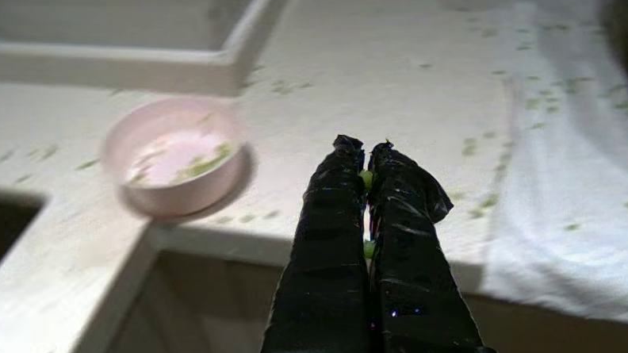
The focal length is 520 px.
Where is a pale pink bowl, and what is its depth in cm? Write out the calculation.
Pixel: (173, 143)
Endpoints: (112, 177), (241, 135)
Size in the image = sqrt((241 - 112)^2 + (177 - 135)^2) = 136 px
Actual size: about 11.5 cm
Depth = focal length * actual size / size in the image = 520 * 11.5 / 136 = 44.0 cm
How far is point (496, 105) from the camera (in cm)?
50.9
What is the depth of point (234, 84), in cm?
54.3
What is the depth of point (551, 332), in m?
0.421
